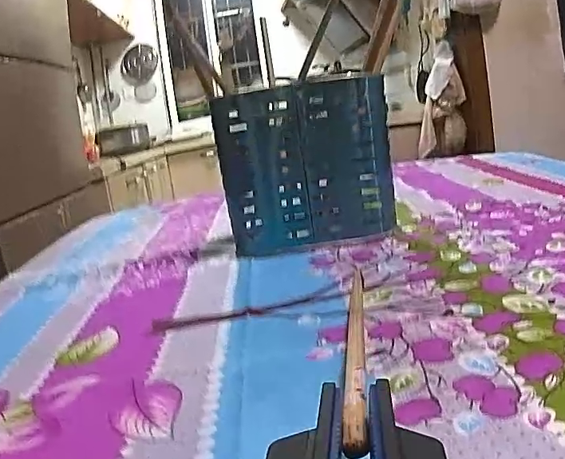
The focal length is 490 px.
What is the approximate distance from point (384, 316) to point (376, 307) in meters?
0.014

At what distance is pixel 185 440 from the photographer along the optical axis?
190 mm

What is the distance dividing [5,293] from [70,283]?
0.093 m

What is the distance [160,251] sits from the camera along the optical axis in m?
0.506

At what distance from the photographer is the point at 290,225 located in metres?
0.420

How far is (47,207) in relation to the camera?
1086 millimetres

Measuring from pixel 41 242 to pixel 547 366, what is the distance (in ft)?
3.545

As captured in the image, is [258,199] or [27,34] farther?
[27,34]

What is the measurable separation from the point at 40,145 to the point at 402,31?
1760 millimetres

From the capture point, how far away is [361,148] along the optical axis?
40.0 centimetres

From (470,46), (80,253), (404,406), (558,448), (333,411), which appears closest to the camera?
(333,411)

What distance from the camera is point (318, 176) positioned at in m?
0.406

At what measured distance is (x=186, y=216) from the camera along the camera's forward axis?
66.3 centimetres

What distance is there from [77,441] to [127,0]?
3.642 metres

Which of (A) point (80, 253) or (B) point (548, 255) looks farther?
(A) point (80, 253)

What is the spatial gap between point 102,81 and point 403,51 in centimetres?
228.6

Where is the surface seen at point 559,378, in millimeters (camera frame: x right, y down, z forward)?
(116, 63, 177)

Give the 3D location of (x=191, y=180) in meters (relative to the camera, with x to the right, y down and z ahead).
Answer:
(-0.613, -0.327, 3.243)

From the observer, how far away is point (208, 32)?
358.4 cm

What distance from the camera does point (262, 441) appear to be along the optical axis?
0.596 feet

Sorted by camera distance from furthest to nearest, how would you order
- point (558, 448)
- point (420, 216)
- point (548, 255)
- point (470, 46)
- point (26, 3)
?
point (470, 46), point (26, 3), point (420, 216), point (548, 255), point (558, 448)

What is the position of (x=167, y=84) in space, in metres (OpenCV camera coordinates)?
(-0.897, -1.105, 3.577)

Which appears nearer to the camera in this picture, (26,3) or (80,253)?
(80,253)
